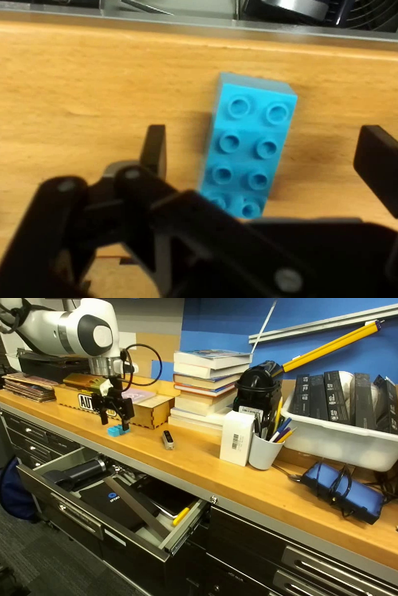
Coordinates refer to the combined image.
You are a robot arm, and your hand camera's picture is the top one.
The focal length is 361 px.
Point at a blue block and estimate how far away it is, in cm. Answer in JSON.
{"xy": [248, 150], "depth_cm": 15.7}
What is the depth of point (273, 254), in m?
0.073
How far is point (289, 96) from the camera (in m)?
0.148
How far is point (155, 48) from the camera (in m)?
0.160
